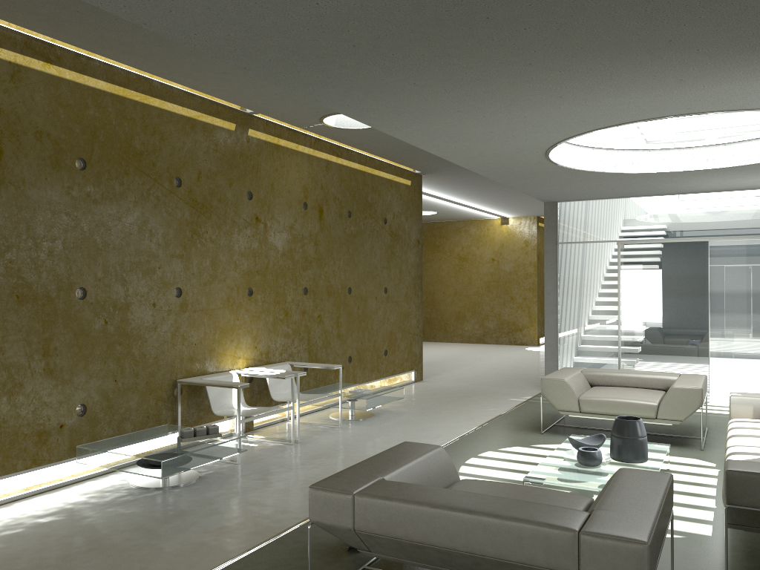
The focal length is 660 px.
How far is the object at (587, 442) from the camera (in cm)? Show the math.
Edge pixels: (569, 441), (606, 439)
Physical size ~ 28.7 cm
Size in pixels = sqrt((606 - 569)**2 + (441 - 439)**2) = 37 px
Depth = focal length * physical size / size in pixels = 660 * 28.7 / 37 = 511.9 cm
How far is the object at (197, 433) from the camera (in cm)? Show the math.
Edge pixels: (178, 439), (221, 435)
Physical size ~ 33.7 cm
Size in pixels = sqrt((221 - 178)**2 + (439 - 435)**2) = 43 px
Depth = focal length * physical size / size in pixels = 660 * 33.7 / 43 = 517.3 cm
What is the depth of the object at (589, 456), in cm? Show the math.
Edge pixels: (576, 456), (602, 456)
Physical size ~ 18.4 cm
Size in pixels = 602 - 576 = 26 px
Depth = focal length * physical size / size in pixels = 660 * 18.4 / 26 = 467.1 cm
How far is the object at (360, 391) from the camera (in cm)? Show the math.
Edge pixels: (349, 392), (371, 390)
Physical size ~ 25.9 cm
Size in pixels = sqrt((371 - 349)**2 + (392 - 390)**2) = 22 px
Depth = focal length * physical size / size in pixels = 660 * 25.9 / 22 = 777.0 cm
